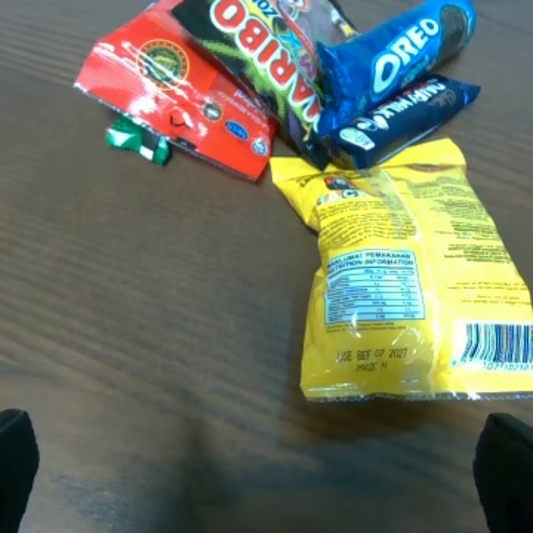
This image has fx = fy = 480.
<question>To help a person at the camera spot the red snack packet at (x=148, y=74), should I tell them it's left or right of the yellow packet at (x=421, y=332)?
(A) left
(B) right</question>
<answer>A</answer>
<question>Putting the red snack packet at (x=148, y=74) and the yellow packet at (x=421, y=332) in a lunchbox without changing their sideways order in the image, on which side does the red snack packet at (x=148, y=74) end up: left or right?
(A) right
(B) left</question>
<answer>B</answer>
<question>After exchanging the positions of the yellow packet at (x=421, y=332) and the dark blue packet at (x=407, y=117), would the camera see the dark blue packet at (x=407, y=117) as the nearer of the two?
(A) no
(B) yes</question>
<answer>B</answer>
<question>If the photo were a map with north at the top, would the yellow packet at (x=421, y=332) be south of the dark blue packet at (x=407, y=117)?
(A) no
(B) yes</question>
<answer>B</answer>
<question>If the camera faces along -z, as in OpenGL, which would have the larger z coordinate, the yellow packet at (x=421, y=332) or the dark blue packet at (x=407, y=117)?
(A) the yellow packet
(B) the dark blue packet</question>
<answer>A</answer>
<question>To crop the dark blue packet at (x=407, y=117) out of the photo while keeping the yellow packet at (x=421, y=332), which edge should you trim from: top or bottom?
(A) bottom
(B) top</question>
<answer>B</answer>
